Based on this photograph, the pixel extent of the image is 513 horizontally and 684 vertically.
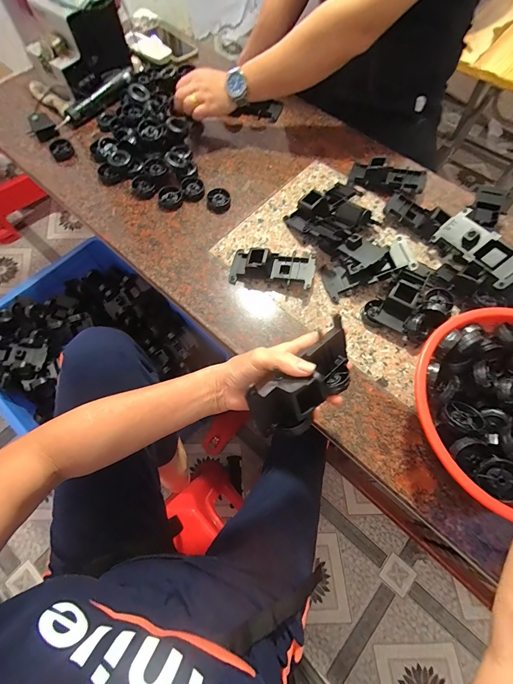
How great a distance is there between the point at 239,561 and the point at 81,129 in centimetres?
92.2

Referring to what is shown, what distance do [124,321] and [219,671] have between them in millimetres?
805

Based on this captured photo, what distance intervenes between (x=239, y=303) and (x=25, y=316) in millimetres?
650

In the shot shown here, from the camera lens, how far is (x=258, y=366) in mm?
324

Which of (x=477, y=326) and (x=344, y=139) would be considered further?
(x=344, y=139)

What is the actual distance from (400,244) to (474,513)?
41.4 cm

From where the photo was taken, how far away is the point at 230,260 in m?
0.58

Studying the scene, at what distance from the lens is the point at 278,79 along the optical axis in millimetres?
604

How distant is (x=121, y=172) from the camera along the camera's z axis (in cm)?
63.6

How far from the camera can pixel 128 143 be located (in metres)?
0.66

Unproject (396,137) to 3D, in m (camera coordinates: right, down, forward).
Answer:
(0.352, -0.514, 0.785)

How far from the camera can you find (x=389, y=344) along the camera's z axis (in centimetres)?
52.0

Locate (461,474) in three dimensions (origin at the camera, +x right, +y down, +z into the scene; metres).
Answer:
(0.244, 0.157, 0.371)

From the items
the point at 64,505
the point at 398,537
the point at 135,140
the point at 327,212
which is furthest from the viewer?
the point at 398,537

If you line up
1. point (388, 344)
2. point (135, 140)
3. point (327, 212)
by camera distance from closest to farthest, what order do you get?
point (388, 344) < point (327, 212) < point (135, 140)

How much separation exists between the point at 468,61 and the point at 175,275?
127.2 cm

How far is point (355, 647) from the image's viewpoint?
2.832 feet

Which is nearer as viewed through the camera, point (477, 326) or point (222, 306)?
point (477, 326)

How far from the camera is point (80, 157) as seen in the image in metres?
0.68

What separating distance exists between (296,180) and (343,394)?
460mm

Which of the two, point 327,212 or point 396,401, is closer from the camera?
point 396,401

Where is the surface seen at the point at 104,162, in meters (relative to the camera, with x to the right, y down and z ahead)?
(-0.309, -0.366, 0.636)

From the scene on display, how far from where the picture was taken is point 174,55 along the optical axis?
82.0 centimetres
